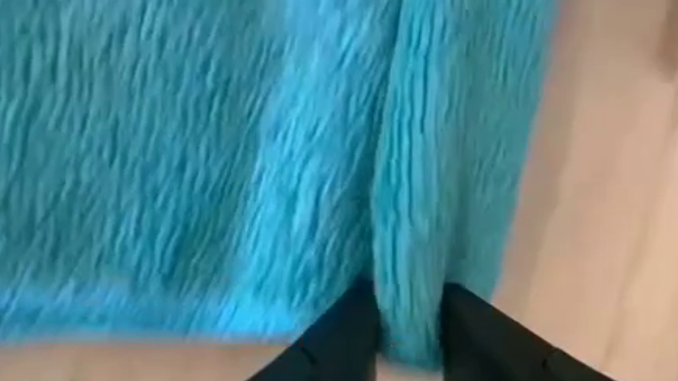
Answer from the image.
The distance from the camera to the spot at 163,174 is 10.3 cm.
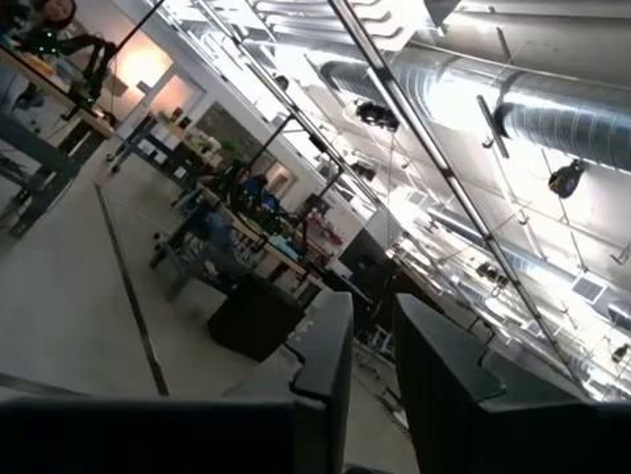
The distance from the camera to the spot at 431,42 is 298.0 cm.
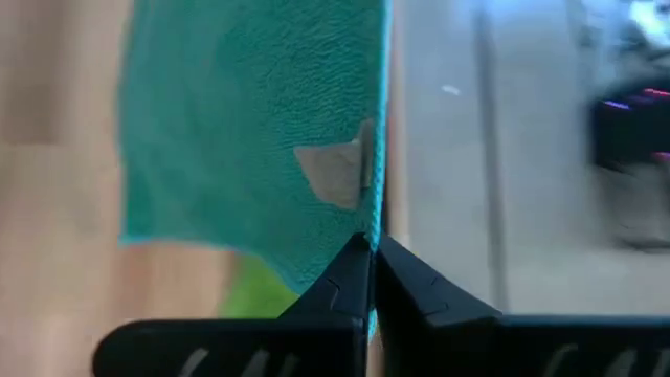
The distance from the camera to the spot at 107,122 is 30.7 cm.
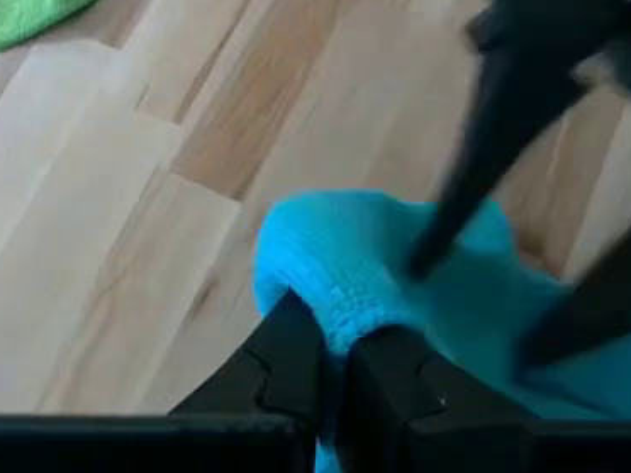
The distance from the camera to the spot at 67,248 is 23.6 cm.
